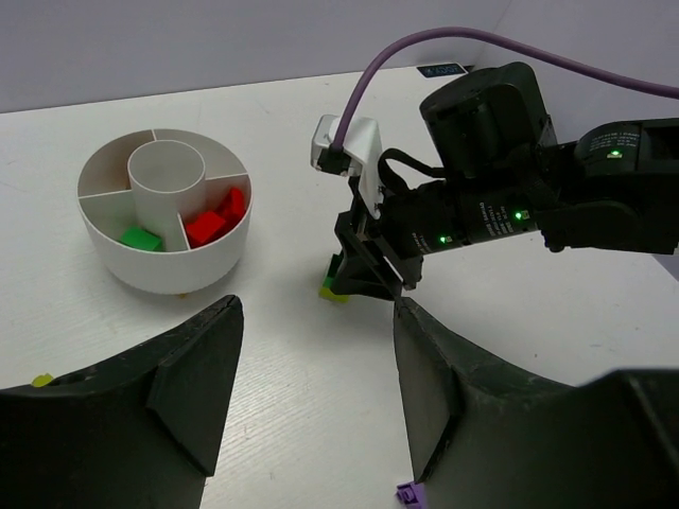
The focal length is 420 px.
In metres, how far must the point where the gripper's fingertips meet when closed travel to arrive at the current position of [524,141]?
0.194

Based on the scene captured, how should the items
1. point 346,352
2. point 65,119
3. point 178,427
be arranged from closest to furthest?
1. point 178,427
2. point 346,352
3. point 65,119

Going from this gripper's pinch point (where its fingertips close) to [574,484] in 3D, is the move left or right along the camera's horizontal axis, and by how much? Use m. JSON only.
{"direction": "right", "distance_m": 0.031}

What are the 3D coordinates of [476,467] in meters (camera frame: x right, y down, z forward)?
(0.023, 0.033, 0.065)

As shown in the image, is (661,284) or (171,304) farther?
(661,284)

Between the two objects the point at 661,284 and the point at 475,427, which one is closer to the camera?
the point at 475,427

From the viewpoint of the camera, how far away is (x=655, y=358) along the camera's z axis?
20.68 inches

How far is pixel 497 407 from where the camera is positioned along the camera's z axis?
0.055 m

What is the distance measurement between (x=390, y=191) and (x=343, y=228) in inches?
2.11

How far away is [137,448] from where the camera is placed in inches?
2.79

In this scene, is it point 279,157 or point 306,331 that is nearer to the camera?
point 306,331

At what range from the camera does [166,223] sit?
362 mm

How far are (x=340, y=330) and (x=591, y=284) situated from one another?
1.234 feet

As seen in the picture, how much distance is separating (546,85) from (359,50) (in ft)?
1.165

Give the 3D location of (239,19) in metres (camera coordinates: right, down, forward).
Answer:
(-0.120, -0.311, 0.537)

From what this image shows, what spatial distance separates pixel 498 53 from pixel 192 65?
59.4 cm

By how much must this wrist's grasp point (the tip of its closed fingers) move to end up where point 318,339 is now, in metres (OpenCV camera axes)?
(-0.008, 0.067, 0.278)

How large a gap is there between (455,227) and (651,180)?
4.86 inches

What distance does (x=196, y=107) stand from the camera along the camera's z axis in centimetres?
56.8

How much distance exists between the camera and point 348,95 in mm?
669

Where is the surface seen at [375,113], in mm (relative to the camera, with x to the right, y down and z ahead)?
(69, -230, 663)

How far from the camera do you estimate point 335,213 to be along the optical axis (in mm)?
526

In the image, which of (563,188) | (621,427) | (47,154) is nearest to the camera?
(621,427)

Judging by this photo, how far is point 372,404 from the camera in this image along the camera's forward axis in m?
0.404

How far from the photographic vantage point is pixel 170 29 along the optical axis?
1.656ft

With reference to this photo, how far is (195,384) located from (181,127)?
20.13 inches

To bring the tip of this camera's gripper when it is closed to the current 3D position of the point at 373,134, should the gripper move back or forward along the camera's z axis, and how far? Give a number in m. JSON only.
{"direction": "forward", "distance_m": 0.163}
